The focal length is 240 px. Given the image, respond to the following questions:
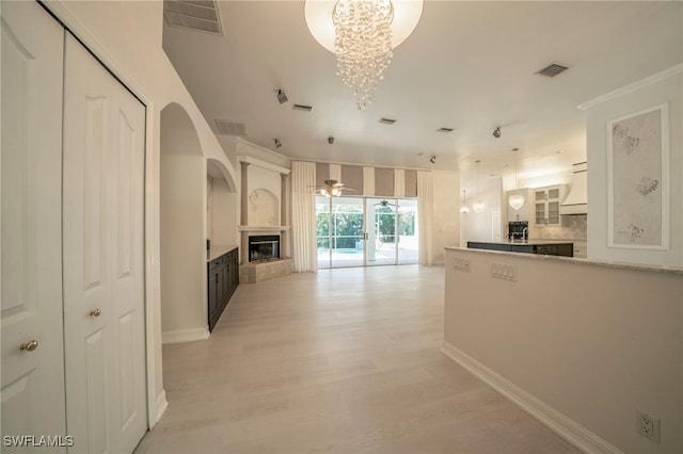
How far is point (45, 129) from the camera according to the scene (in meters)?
0.93

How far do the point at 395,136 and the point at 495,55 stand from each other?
2.74 m

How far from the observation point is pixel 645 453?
50.2 inches

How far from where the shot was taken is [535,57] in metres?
2.81

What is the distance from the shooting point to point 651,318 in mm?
1269

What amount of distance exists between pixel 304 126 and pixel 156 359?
169 inches

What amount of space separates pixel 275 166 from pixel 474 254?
561 centimetres

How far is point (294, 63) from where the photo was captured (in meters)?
2.91

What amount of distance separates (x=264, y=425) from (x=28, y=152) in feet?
6.25

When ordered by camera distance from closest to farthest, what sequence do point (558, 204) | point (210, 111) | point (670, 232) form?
1. point (670, 232)
2. point (210, 111)
3. point (558, 204)

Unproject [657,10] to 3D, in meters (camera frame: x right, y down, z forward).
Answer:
(2.85, -1.96, 2.18)

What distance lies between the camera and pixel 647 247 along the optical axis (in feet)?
9.80

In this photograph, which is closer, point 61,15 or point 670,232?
point 61,15

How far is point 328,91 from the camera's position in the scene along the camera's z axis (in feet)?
11.5

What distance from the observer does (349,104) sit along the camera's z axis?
3.94 meters

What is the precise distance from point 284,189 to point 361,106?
505 centimetres

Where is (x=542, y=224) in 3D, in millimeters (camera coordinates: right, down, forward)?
(6675, -89, 8039)

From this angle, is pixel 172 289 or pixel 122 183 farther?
pixel 172 289

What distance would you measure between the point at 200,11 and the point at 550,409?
4.20 m

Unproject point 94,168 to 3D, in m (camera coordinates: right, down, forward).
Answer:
(-1.19, -0.28, 1.17)

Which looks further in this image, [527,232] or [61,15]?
[527,232]

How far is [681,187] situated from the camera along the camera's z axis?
2736 mm

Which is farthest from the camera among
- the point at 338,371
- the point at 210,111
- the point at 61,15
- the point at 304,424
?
the point at 210,111
